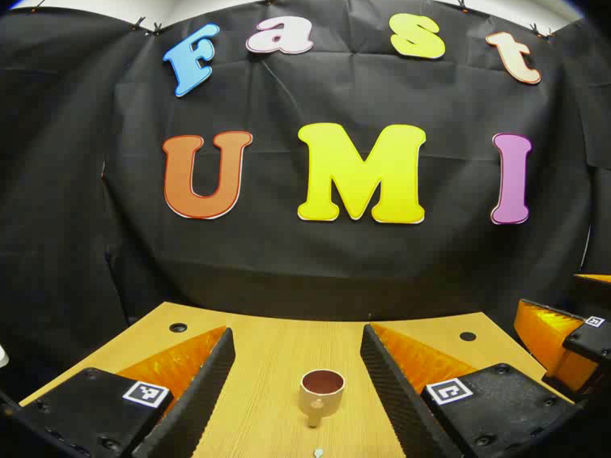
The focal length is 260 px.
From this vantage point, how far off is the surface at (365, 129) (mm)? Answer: 635 mm
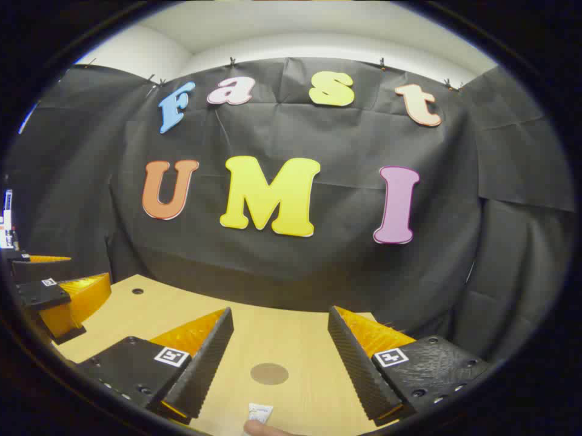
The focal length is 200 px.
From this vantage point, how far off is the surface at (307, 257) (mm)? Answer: 682 mm
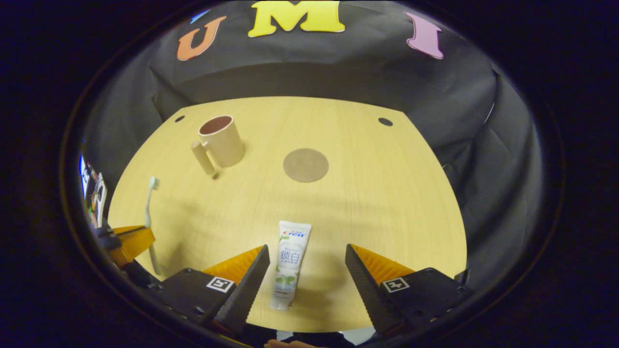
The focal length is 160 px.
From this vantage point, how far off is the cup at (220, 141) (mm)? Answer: 243 mm
